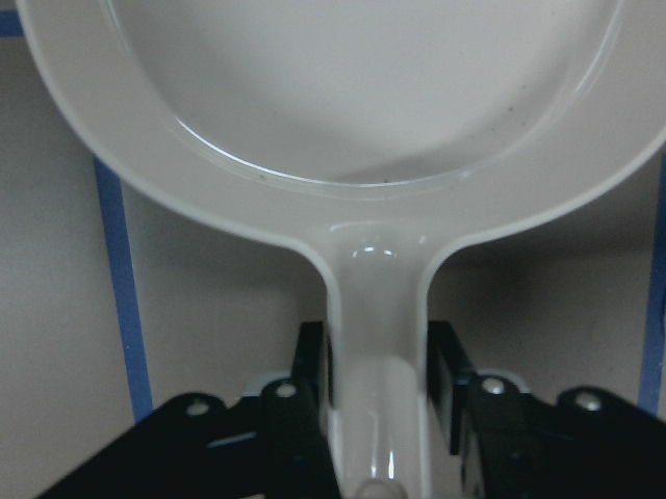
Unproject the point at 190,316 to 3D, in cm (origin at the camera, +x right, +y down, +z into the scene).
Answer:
(-6.6, 3.1, 21.6)

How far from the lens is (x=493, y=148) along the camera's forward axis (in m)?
0.184

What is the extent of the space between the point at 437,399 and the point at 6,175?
7.92 inches

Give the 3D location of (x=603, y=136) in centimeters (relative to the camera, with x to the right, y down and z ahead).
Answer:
(8.8, -3.7, 16.0)

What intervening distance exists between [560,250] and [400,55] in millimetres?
110

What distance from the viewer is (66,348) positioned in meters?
0.216

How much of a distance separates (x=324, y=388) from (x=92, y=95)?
117 mm

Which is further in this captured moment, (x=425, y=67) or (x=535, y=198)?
(x=425, y=67)

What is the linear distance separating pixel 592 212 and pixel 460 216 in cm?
9.0

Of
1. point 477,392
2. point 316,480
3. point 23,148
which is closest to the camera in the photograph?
point 316,480

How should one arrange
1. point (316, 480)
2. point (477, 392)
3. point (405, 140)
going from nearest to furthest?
point (316, 480) < point (477, 392) < point (405, 140)

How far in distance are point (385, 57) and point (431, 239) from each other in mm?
76

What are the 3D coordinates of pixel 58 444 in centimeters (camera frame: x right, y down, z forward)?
(-12.9, 9.1, 22.1)

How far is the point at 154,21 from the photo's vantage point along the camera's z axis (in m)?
0.174

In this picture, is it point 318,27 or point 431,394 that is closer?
point 431,394

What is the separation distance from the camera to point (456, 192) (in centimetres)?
17.4

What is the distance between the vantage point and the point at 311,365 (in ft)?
0.407

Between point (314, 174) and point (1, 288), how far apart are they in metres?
0.151

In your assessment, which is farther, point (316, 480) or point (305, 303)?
point (305, 303)

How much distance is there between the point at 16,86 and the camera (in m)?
0.205

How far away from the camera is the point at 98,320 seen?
0.215 metres

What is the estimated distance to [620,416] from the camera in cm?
9.8

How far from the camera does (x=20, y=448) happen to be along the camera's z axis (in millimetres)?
221
